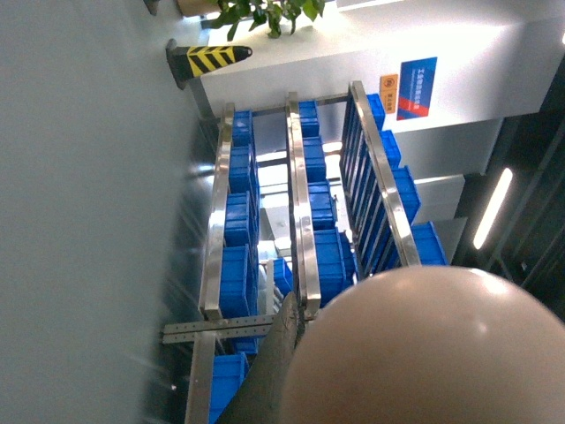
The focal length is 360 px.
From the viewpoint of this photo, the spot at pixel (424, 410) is 7 cm away.
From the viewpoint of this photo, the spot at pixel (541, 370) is 7 cm away.
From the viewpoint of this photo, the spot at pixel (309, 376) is 8 cm away.
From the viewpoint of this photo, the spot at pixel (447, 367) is 7 cm away.
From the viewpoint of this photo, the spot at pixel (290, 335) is 10 cm away.
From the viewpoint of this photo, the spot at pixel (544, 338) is 7 cm away.
